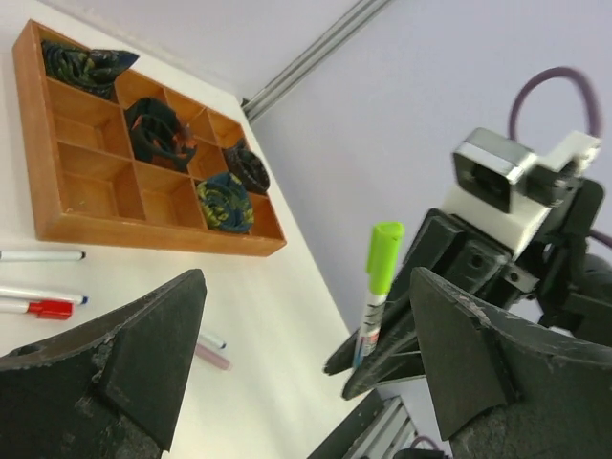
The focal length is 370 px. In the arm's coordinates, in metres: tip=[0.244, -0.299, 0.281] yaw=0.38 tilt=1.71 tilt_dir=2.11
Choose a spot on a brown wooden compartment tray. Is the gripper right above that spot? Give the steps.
Brown wooden compartment tray: pixel (100, 196)
Spot straight below the gripper: (11, 458)
Offset right in the image ≈ -0.058 m, ignoring height (the point only appears right of the landing spot because of the viewpoint)
Offset up in the image ≈ 0.250 m
Image right, in the arm's axes = (cos(yaw), sin(yaw)) = (cos(0.38), sin(0.38)) = (0.929, 0.371)
Image up, in the arm's axes = (-sin(yaw), cos(yaw)) = (-0.371, 0.929)
Move = offset right × image right + offset up × image up = -0.058 × (0.929, 0.371) + 0.250 × (-0.371, 0.929) = (-0.147, 0.211) m
Goal = tip + move = (0.244, -0.299) + (-0.147, 0.211) = (0.097, -0.088) m
Length of the move = √((-0.147)² + 0.211²) = 0.257 m
Lined up (within 0.02 m)? 0.257 ≥ 0.02, so no
